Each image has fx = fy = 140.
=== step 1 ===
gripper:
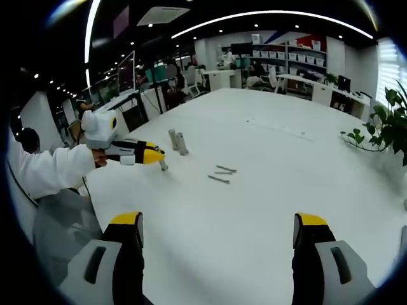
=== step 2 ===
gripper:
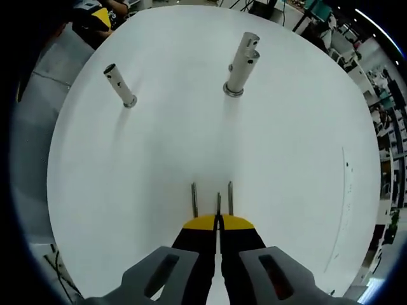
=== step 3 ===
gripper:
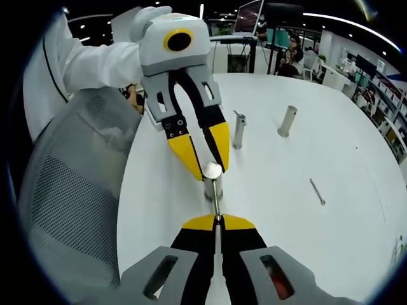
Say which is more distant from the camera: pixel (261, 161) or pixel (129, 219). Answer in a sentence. Pixel (261, 161) is further.
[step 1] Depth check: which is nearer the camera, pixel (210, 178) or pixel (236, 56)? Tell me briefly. Pixel (210, 178), it seems.
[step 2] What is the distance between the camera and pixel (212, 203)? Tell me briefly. Estimated at 13.1 cm.
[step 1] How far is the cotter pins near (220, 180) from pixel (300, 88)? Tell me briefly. 479.5 cm or so.
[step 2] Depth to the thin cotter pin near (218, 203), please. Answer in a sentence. The camera is 13.1 cm from the thin cotter pin near (218, 203).
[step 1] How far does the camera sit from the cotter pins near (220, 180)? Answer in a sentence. I'd say 29.4 cm.
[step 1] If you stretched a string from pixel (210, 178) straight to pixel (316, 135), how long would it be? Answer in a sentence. I get 41.6 cm.
